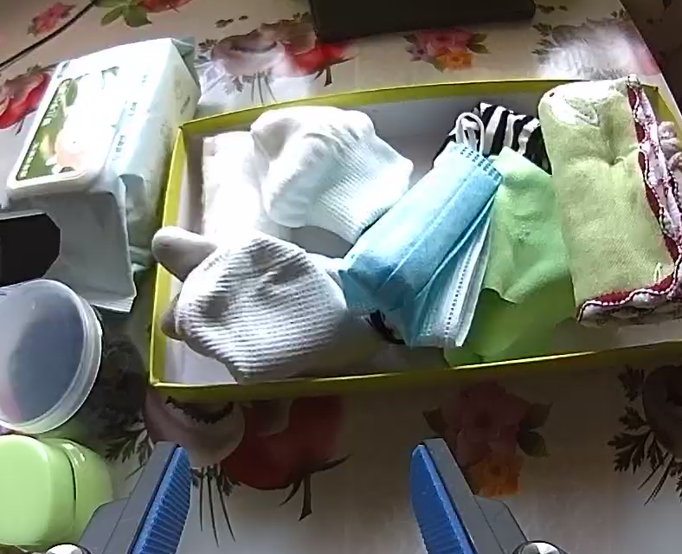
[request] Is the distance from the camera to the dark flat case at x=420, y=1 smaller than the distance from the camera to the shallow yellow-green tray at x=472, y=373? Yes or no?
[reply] No.
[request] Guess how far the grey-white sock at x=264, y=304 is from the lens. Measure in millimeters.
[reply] Around 207 millimeters.
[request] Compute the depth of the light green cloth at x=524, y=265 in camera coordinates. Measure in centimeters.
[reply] Around 22.4 centimeters.
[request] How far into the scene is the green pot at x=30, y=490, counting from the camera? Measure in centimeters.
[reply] Around 17.6 centimeters.
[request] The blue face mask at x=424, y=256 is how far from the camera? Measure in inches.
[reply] Around 7.4 inches.
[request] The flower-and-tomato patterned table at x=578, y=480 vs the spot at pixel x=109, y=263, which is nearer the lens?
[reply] The flower-and-tomato patterned table at x=578, y=480.
